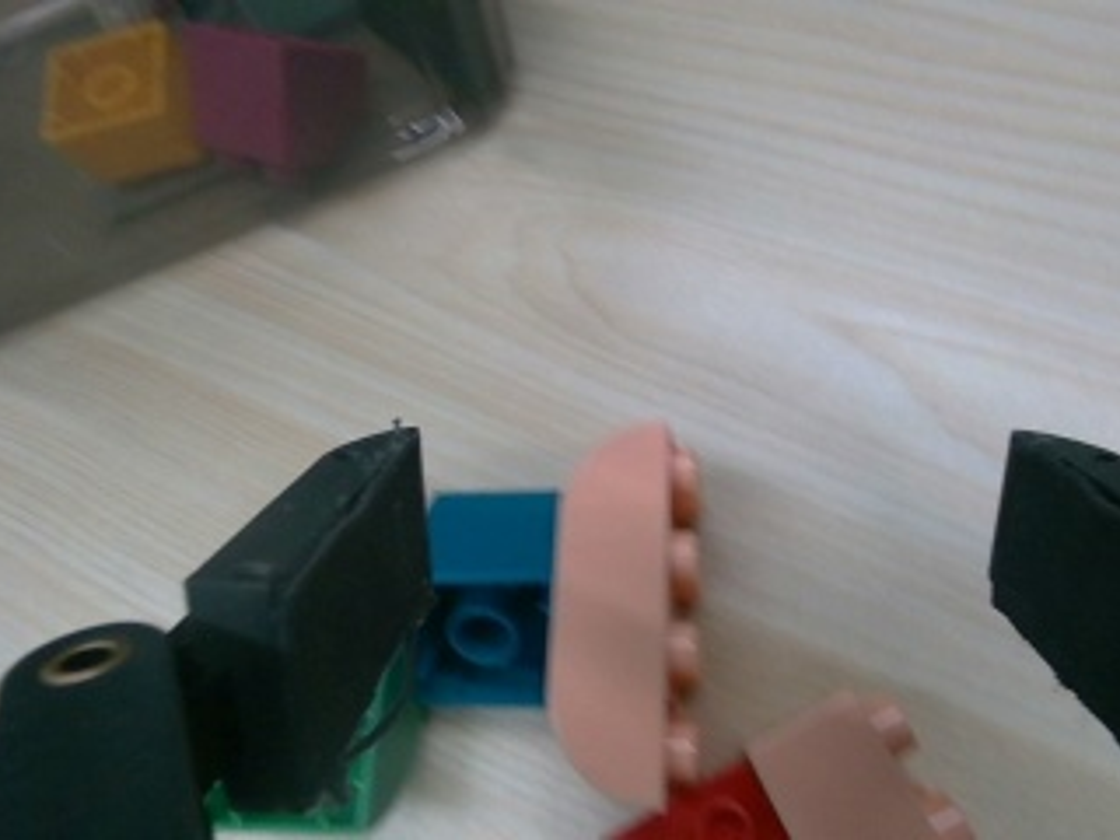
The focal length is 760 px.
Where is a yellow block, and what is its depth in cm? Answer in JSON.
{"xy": [117, 113], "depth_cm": 19.7}
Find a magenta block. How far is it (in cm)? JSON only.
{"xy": [274, 82], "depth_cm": 19.2}
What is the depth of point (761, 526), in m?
0.16
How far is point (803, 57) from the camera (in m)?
0.21
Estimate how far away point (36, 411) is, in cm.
19.7
